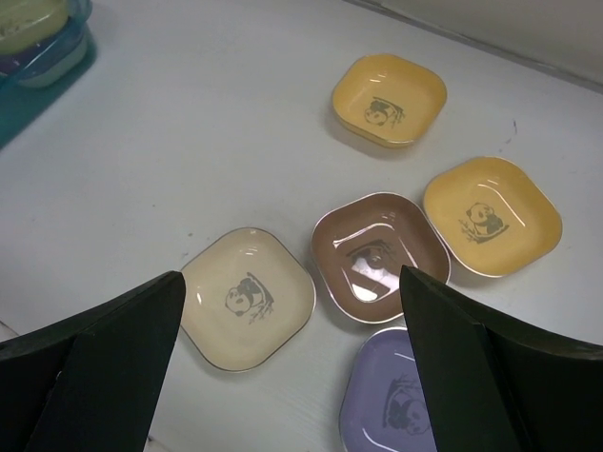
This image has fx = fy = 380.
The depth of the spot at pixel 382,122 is 54.0 centimetres.
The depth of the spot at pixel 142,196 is 50.8 centimetres.
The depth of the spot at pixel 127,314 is 10.2 centimetres.
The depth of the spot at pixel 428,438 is 37.5 centimetres.
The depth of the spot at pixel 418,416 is 38.4 centimetres.
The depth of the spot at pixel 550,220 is 44.7 centimetres.
